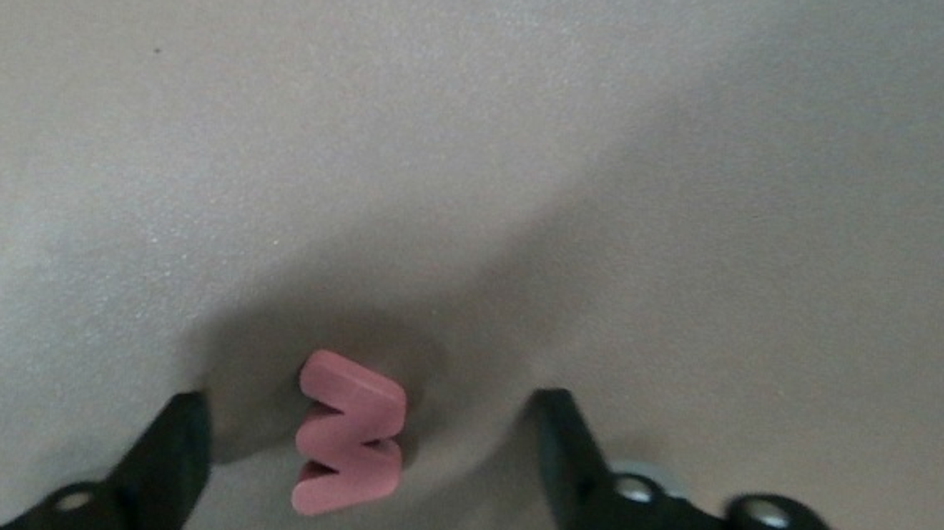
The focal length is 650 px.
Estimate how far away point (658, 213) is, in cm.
14.4
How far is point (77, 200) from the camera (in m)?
0.15
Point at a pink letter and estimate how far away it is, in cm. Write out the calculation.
Position in the image: (349, 456)
Endpoints: (345, 507), (356, 363)
Size in the image = sqrt((356 - 345)^2 + (507 - 363)^2) = 144 px
Physical size ≈ 3.3 cm
Depth = focal length * physical size / size in the image = 650 * 3.3 / 144 = 14.9 cm
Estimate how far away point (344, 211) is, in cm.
14.7
